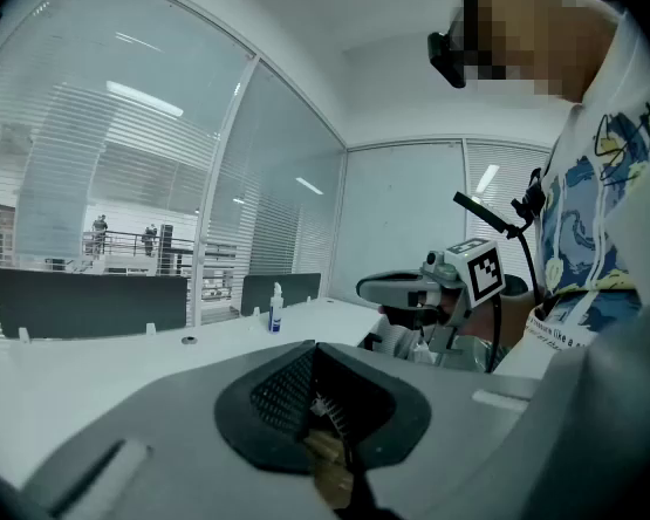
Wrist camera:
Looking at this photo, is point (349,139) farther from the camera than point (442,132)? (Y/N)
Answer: Y
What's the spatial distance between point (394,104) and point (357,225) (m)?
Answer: Around 1.38m, point to point.
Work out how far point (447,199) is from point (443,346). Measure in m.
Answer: My estimate is 1.42m.
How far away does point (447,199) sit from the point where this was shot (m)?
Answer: Close to 1.21m.
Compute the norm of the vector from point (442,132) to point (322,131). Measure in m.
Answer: Approximately 1.07m.
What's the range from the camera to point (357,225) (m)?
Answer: It's 1.59m away.
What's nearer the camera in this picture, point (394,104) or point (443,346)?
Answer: Looks like point (443,346).
